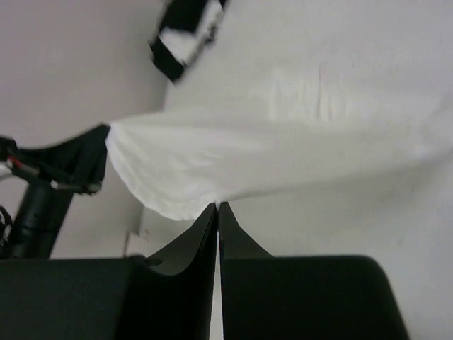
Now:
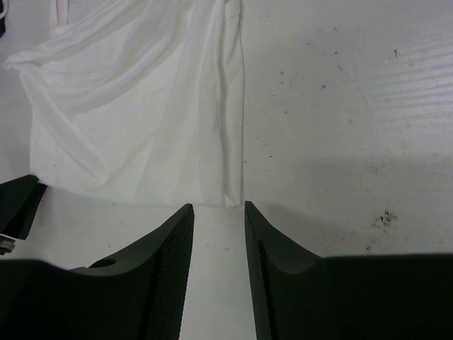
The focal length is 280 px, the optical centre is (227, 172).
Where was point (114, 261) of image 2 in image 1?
on the gripper
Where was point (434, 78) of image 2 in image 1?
out of view
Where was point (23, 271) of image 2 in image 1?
on the gripper
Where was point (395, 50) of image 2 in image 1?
out of view
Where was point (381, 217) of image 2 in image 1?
out of view
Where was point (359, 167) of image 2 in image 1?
out of view
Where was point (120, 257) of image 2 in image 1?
on the gripper
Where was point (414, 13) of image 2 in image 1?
out of view
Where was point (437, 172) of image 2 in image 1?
out of view
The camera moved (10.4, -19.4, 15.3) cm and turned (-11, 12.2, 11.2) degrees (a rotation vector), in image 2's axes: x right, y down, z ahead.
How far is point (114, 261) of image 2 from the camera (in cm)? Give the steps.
Match in image 1: it moves with the camera, so can't triangulate
Estimated depth ≈ 7.6 cm
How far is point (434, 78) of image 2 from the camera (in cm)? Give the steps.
Match in image 1: out of view, so can't triangulate
Estimated depth ≈ 12.2 cm
